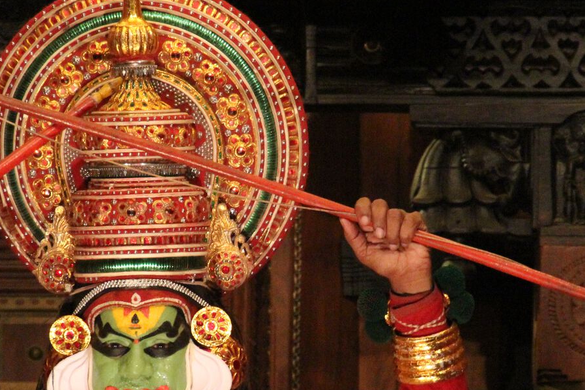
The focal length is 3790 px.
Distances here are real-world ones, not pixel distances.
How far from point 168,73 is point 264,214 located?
1.19 feet

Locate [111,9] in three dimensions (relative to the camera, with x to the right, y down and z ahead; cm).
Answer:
(-37, -38, 781)

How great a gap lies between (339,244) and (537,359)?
124 centimetres

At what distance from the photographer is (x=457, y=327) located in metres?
7.75

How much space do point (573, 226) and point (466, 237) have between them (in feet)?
1.18

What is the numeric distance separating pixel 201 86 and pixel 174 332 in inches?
20.8

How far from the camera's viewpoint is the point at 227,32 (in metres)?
7.78

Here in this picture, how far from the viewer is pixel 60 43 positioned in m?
7.81

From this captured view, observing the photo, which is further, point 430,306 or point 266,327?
point 266,327

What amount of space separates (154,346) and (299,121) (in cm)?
58

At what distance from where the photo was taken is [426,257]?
24.7 feet

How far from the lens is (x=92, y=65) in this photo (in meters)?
7.84

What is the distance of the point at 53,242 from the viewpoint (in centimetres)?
776

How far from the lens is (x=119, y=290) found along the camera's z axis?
772cm

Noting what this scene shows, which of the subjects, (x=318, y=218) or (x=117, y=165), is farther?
(x=318, y=218)

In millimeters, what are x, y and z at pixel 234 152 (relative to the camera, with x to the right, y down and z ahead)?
(-121, -88, 7837)

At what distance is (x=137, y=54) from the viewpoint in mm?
7538

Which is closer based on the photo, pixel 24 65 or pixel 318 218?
pixel 24 65

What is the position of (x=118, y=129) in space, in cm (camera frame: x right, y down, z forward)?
(-35, -13, 753)

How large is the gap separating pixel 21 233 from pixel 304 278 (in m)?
2.29

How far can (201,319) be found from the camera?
7.68 meters
